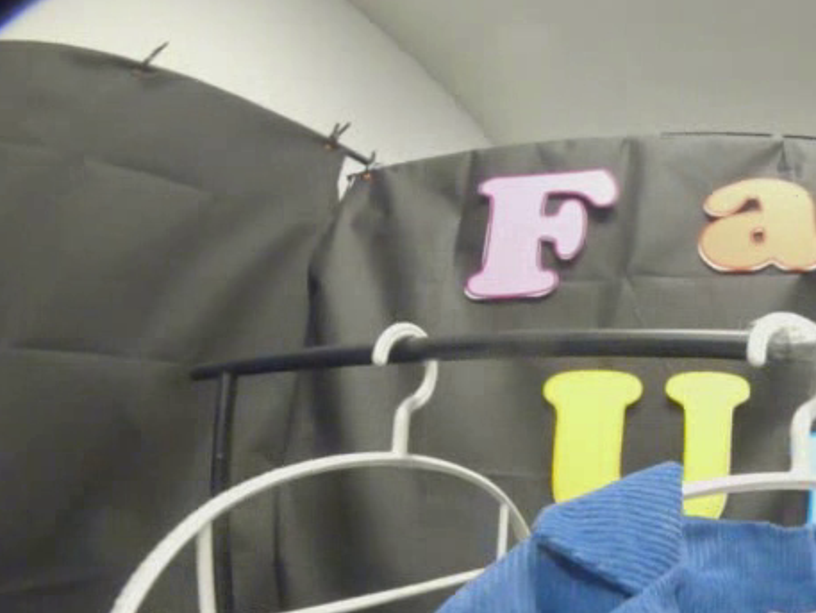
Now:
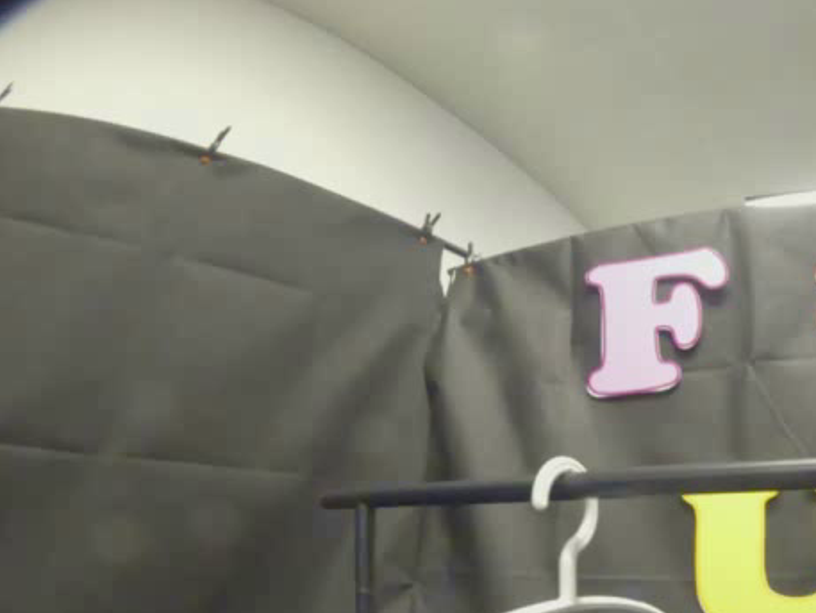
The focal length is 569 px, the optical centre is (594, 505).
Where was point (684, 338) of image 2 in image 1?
[566, 250]
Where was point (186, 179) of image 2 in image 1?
[115, 90]
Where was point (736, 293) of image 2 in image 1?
[623, 213]
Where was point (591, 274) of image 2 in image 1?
[485, 185]
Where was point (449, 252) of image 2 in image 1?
[350, 159]
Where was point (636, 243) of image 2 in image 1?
[535, 161]
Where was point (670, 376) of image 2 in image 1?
[546, 283]
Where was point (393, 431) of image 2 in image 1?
[271, 324]
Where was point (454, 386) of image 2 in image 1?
[335, 284]
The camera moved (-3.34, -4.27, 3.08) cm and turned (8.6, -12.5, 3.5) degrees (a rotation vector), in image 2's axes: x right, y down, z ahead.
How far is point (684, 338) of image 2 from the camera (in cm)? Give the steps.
Same point in image 1: (566, 250)
Lens distortion: too large to triangulate
Depth ≈ 99.7 cm
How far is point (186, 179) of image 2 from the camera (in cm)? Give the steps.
Same point in image 1: (115, 90)
Lens distortion: too large to triangulate
Depth ≈ 71.8 cm
